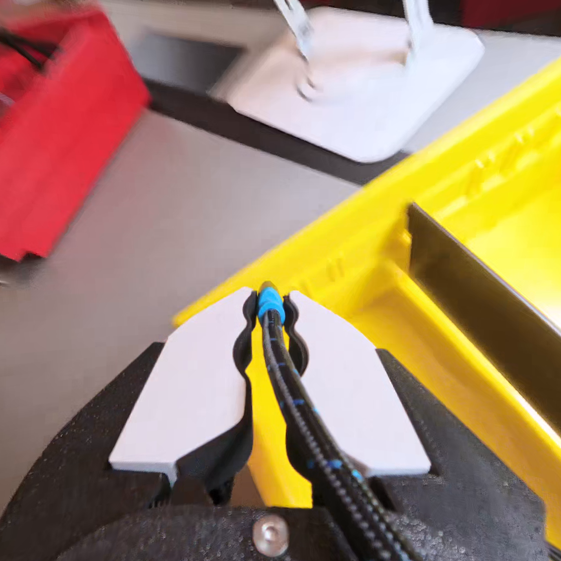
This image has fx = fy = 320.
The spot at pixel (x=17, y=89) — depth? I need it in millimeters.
476 millimeters
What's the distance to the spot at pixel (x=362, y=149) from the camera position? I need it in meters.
0.30 meters
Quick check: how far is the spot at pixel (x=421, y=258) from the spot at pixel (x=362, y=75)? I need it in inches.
9 inches
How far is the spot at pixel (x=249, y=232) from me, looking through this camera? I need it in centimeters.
30 centimeters
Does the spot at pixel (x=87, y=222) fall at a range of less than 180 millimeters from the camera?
Nope
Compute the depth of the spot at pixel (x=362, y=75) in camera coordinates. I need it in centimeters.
34 centimeters
